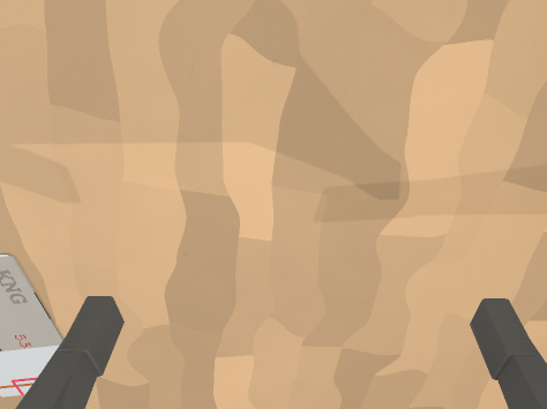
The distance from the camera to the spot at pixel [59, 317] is 18.2 cm.
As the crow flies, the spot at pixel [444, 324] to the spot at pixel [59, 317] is 18.1 cm.
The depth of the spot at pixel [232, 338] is 18.4 cm.
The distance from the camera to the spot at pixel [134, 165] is 14.7 cm.
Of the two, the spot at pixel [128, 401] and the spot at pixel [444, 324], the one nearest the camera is the spot at pixel [444, 324].
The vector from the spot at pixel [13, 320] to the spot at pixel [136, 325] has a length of 5.7 cm.
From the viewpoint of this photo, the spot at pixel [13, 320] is 18.2 cm away.
